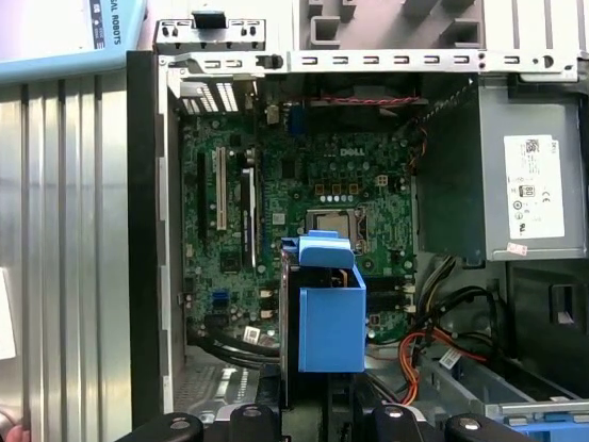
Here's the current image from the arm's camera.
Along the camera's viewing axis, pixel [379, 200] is 45.3 centimeters out.
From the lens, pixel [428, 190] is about 43.0 centimeters away.
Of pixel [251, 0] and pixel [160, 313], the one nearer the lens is pixel [160, 313].
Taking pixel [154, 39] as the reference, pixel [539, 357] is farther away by 7.1 centimeters.
